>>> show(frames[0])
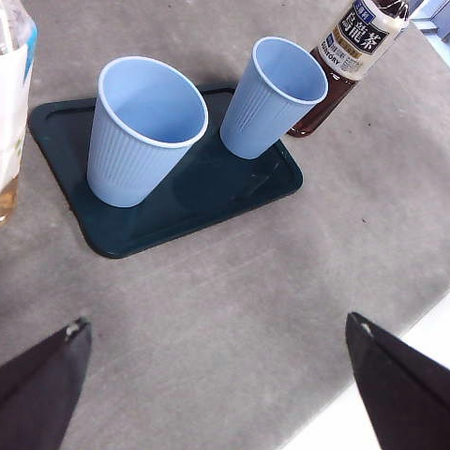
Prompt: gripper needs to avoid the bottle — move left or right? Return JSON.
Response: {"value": "left"}

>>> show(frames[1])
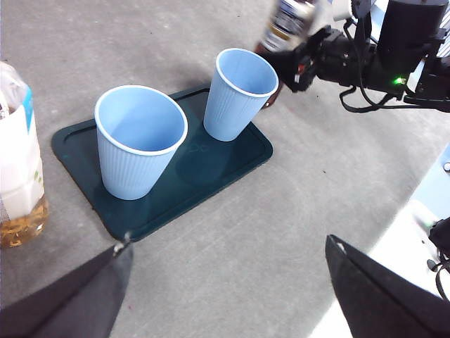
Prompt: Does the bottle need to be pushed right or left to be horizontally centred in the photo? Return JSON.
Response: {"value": "right"}

